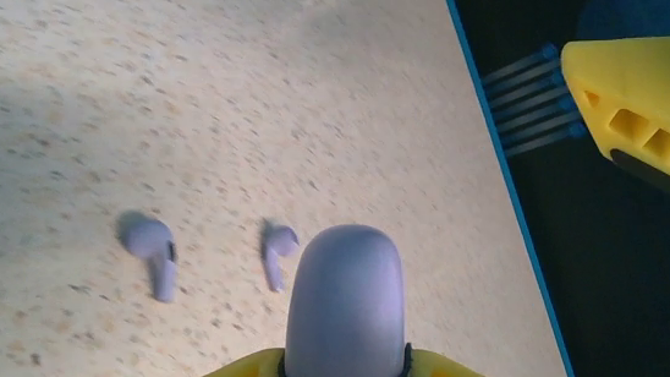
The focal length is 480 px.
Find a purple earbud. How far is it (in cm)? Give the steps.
Position in the image: (280, 239)
Edges: (276, 291), (282, 226)
Size in the image = sqrt((282 - 276)**2 + (291 - 226)**2) = 65 px
True size ~ 3.2 cm
Depth = focal length * true size / size in the image = 480 * 3.2 / 65 = 23.6 cm
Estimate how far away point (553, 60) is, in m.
0.62
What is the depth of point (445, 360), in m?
0.08
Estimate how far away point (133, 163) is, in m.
0.20
